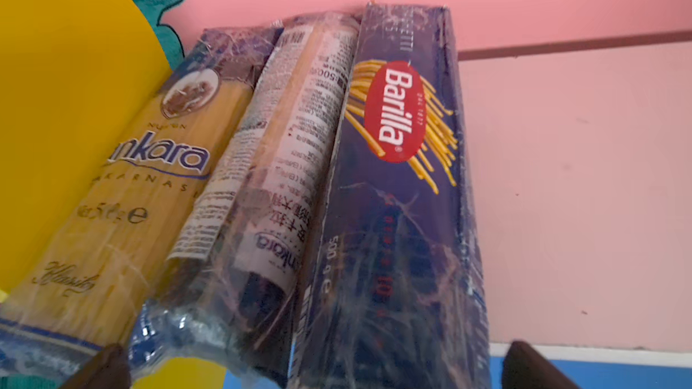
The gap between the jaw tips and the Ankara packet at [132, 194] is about fifteen centimetres.
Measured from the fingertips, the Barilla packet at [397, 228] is seven centimetres away.
